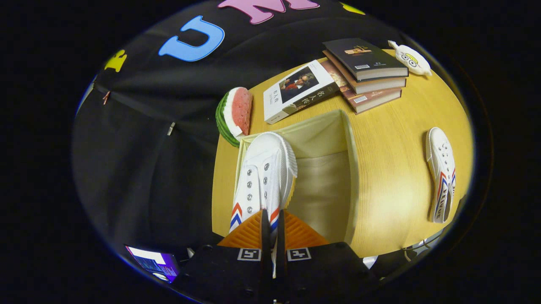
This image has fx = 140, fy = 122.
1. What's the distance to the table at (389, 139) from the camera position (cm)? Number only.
23.8
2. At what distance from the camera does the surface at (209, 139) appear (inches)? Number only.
41.6
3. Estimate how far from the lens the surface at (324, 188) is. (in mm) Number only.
304
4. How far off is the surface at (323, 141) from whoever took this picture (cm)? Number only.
24.3
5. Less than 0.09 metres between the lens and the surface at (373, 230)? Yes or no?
no
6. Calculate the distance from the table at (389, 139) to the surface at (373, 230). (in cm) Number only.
23.9
